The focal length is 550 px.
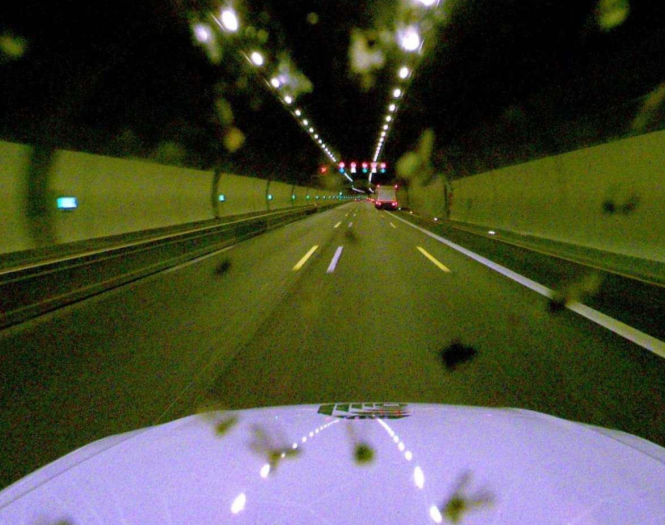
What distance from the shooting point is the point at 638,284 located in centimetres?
946

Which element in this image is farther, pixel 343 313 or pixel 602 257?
pixel 602 257

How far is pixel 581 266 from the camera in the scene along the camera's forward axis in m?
12.0

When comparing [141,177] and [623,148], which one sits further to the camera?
[141,177]

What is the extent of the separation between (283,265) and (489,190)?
66.5 ft

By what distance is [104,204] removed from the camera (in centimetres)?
2111

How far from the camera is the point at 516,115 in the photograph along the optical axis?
798 inches

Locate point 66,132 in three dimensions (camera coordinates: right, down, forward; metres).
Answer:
(-8.39, -4.10, 17.39)

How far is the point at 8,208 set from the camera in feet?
50.9

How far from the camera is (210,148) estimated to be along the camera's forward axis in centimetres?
3185

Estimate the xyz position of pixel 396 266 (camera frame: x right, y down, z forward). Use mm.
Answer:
(1440, 71, 12373)

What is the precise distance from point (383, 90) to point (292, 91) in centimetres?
537

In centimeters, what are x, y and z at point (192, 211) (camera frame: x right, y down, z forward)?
(-795, -292, 3170)

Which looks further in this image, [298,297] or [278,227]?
[278,227]

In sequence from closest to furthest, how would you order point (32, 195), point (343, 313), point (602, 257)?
point (343, 313) → point (602, 257) → point (32, 195)

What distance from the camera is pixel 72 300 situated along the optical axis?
28.3ft

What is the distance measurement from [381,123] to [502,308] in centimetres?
3864

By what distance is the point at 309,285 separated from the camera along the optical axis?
9.80 meters

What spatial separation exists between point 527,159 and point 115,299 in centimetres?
1817

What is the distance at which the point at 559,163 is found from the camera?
1874cm

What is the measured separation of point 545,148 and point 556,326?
584 inches

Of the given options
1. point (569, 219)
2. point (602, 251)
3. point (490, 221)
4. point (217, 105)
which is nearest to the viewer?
point (602, 251)

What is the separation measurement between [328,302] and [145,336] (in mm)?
2674
